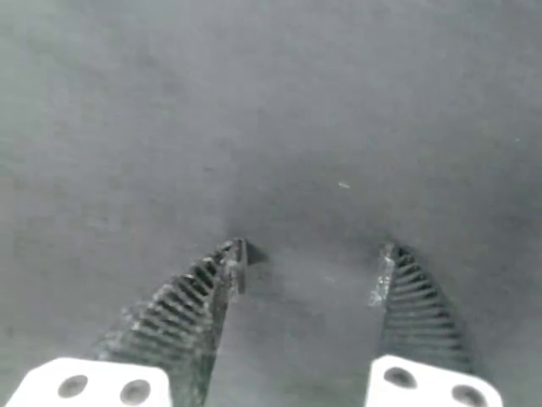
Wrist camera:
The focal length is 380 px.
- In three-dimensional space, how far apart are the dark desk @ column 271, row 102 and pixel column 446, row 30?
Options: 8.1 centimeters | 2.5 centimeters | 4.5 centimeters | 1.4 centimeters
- 4.5 centimeters
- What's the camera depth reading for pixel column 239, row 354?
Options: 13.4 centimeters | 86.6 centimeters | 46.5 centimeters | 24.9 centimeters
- 13.4 centimeters
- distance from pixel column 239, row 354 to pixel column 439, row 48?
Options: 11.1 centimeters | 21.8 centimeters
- 11.1 centimeters
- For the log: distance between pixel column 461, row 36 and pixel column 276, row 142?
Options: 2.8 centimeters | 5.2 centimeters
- 5.2 centimeters
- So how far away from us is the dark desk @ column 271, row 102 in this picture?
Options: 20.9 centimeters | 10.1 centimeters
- 10.1 centimeters
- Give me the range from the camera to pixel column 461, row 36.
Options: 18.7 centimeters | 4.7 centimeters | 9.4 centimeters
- 9.4 centimeters
